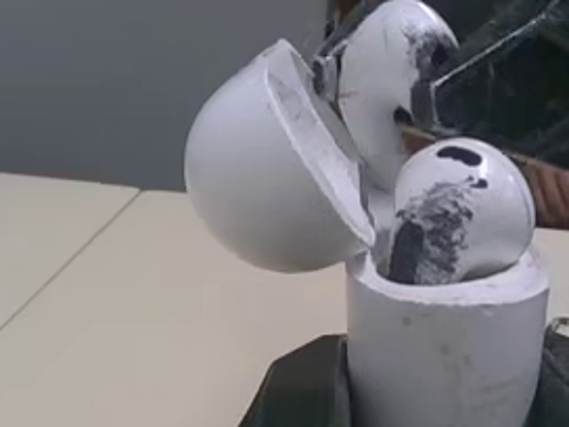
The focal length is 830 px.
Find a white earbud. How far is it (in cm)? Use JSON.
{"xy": [463, 227], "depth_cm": 7.6}
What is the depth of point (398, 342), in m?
0.08
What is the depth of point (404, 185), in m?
0.08
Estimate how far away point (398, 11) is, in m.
0.09
